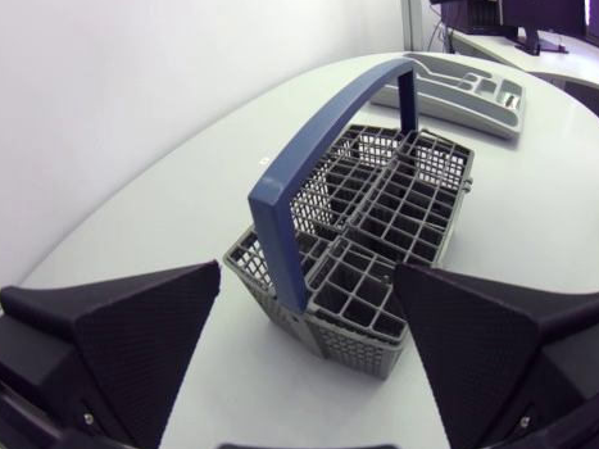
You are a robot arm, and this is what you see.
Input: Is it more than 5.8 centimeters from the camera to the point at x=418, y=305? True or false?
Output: True
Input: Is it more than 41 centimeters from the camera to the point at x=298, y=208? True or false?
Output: False
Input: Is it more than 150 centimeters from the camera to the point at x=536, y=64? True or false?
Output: False
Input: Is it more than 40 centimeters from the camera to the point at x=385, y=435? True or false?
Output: False
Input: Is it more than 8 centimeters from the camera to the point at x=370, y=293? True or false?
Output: True
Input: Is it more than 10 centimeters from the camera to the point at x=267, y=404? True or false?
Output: True
